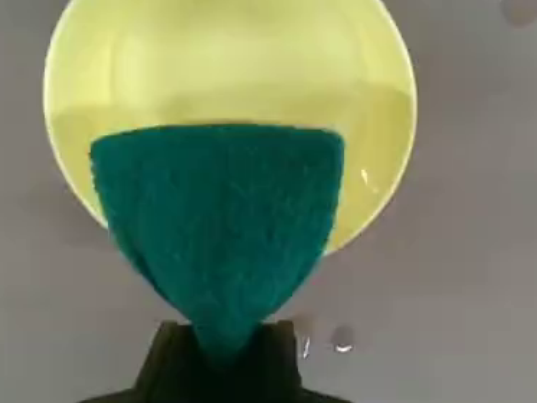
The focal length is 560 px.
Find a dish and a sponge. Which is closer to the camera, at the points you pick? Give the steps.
Dish: pixel (229, 41), depth ≈ 20.8 cm
Sponge: pixel (218, 228), depth ≈ 12.6 cm
Depths: 12.6 < 20.8
Answer: sponge
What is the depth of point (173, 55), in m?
0.211
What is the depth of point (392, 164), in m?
0.187
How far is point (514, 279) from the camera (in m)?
0.256
